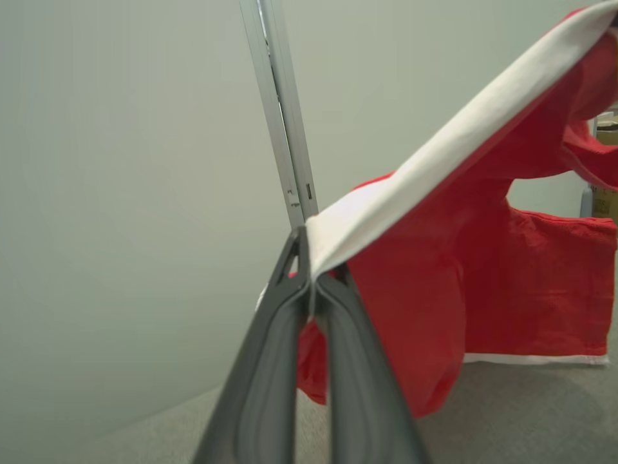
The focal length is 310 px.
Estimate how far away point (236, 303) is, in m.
0.64
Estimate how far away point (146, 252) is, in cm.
55.3
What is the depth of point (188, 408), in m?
0.32
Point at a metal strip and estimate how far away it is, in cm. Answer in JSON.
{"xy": [287, 109], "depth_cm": 59.0}
